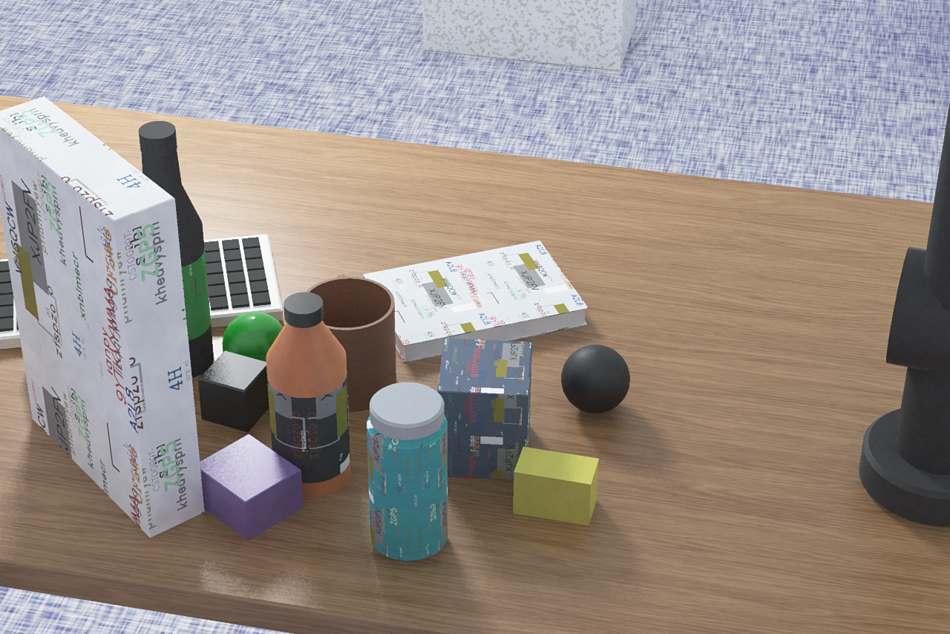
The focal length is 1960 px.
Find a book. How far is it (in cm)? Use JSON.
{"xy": [480, 299], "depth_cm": 176.7}
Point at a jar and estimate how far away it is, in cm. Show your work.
Position in the image: (407, 471)
Opposite edges: (407, 382), (407, 560)
Size in the image = 560 - 382 = 178 px
Physical size ≈ 14.1 cm
Distance = focal length * physical size / size in the image = 1960 * 14.1 / 178 = 155.3 cm
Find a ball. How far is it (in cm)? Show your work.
Position in the image: (595, 378)
Opposite edges: (595, 344), (595, 413)
Size in the image = 413 - 344 = 69 px
Physical size ≈ 5.7 cm
Distance = focal length * physical size / size in the image = 1960 * 5.7 / 69 = 161.9 cm
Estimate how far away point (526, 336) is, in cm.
175.1
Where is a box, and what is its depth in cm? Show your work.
Position in the image: (101, 312)
Opposite edges: (80, 125), (116, 503)
Size in the image = sqrt((116 - 80)^2 + (503 - 125)^2) = 380 px
Physical size ≈ 30.5 cm
Distance = focal length * physical size / size in the image = 1960 * 30.5 / 380 = 157.3 cm
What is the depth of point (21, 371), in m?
1.704
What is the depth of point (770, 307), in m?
1.792
